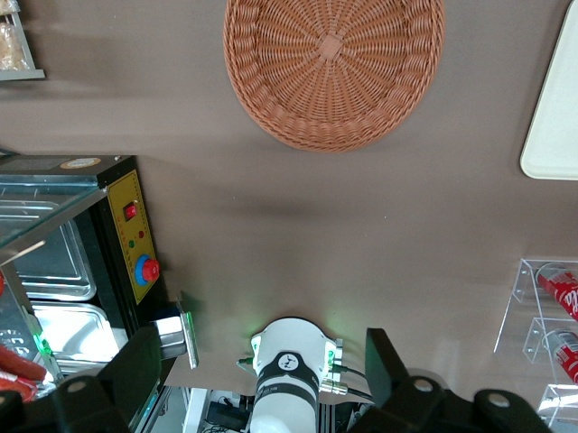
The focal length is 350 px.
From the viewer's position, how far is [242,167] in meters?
0.615

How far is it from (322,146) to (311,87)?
0.095 m

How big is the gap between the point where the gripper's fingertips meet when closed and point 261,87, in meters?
0.449

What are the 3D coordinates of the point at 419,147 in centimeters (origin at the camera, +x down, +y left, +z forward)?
(-12.0, -20.8, 56.8)

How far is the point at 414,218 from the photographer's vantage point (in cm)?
62.5

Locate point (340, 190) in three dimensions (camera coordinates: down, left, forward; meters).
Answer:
(-0.053, -0.087, 0.616)

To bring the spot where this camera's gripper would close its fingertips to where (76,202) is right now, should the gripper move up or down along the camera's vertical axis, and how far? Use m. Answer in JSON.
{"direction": "up", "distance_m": 0.078}

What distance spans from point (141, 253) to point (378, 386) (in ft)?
1.976

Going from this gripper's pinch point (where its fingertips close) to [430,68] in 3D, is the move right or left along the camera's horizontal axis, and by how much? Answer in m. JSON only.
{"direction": "right", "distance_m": 0.199}

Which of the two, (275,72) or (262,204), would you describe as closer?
(275,72)

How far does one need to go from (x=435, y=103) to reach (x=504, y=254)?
31.3cm

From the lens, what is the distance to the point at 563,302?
57.6 cm

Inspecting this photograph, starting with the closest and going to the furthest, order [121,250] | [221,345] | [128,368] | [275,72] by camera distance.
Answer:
[128,368] < [275,72] < [121,250] < [221,345]

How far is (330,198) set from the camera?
625 millimetres

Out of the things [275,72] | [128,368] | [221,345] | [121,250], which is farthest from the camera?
[221,345]

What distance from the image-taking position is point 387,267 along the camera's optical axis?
26.63 inches

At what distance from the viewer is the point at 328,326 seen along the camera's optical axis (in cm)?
75.9

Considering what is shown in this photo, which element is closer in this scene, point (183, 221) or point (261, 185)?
point (261, 185)

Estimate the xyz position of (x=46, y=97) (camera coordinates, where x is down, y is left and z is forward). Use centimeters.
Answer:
(-21.2, 42.1, 59.8)

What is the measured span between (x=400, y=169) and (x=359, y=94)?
14.4 cm

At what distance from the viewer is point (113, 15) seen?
52.9 cm

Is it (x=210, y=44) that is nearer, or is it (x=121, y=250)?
(x=210, y=44)

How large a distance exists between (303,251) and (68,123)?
1.582 ft

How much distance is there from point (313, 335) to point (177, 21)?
23.85 inches

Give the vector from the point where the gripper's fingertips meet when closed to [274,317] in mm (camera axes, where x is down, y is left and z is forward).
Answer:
(158, 26, 604)

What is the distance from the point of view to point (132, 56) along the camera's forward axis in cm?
55.2

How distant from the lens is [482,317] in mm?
705
